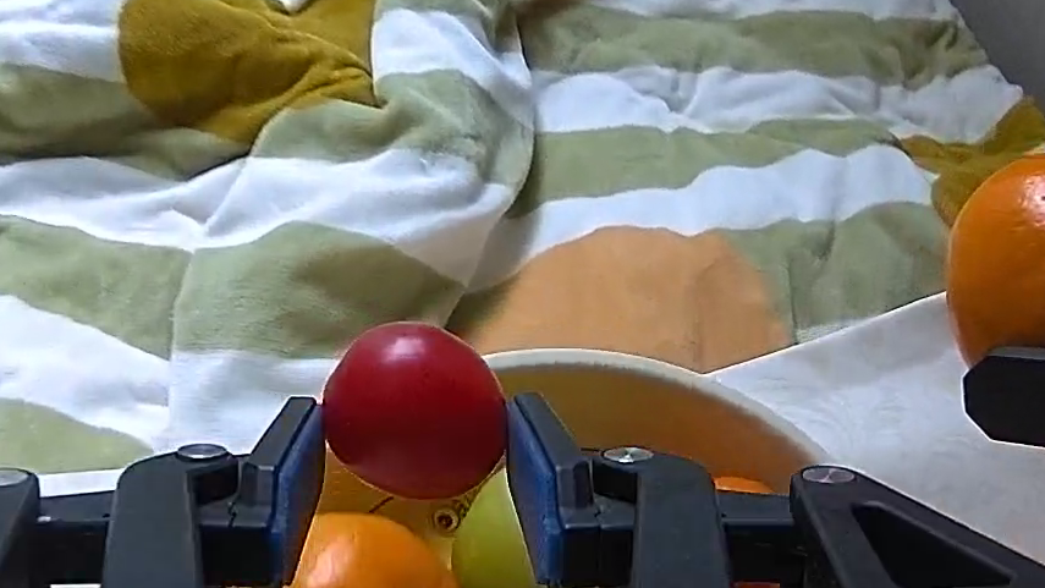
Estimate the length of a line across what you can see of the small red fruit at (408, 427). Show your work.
Actual span ≈ 2.7 cm
Endpoints: (370, 484), (465, 343)
Apparent span = √((465 − 370)² + (484 − 343)²) = 170 px
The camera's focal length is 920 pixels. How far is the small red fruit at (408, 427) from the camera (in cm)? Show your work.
Depth = focal length × actual span ÷ apparent span = 920 × 2.7 ÷ 170 = 14.6 cm
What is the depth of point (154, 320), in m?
0.470
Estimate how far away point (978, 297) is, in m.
0.155
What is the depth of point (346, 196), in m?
0.468
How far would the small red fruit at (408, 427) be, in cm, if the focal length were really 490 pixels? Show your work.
Depth = focal length × actual span ÷ apparent span = 490 × 2.7 ÷ 170 = 7.8 cm
